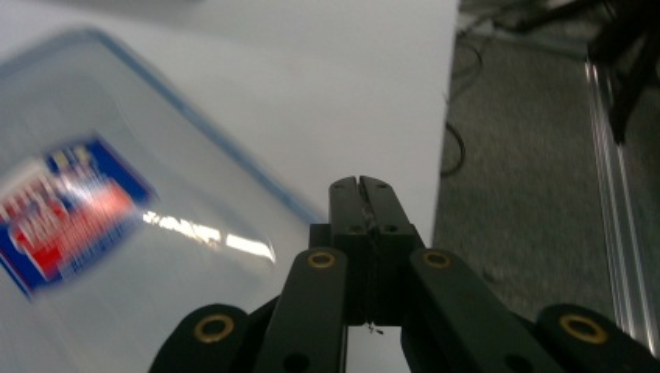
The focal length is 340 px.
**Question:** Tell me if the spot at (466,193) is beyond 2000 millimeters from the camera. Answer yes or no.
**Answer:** No

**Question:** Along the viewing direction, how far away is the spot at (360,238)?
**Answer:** ~80 millimeters

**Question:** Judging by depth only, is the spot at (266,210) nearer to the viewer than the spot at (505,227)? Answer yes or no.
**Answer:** Yes

